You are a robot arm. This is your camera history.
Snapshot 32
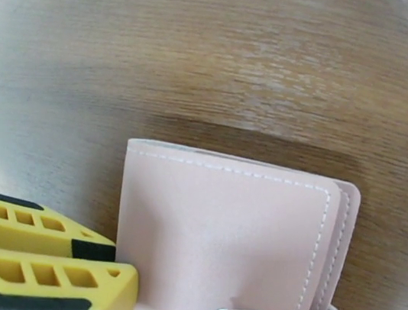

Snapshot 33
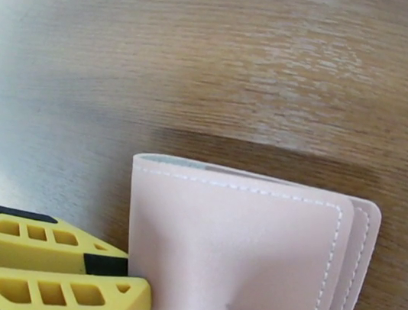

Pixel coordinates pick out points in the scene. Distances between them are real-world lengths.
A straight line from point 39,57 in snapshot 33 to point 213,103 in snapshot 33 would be 0.105m long.
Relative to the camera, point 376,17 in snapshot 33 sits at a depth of 0.080m.
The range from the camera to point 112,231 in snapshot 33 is 0.130m.
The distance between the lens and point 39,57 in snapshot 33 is 0.147m.
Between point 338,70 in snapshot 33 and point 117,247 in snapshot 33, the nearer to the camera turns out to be point 338,70 in snapshot 33.
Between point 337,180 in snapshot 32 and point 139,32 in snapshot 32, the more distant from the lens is point 139,32 in snapshot 32.
